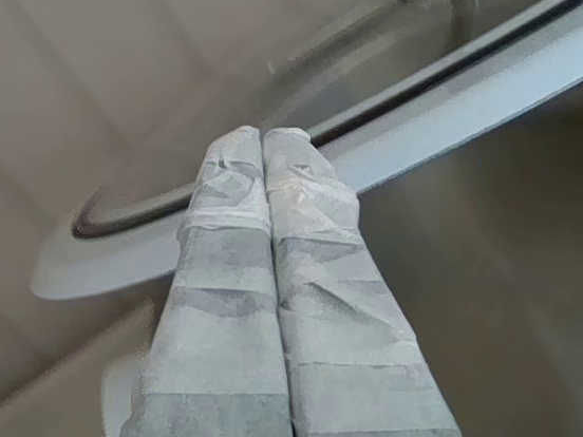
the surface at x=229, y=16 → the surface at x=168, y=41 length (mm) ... 47
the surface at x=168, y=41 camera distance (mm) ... 447
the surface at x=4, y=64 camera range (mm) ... 403
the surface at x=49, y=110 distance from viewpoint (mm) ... 435
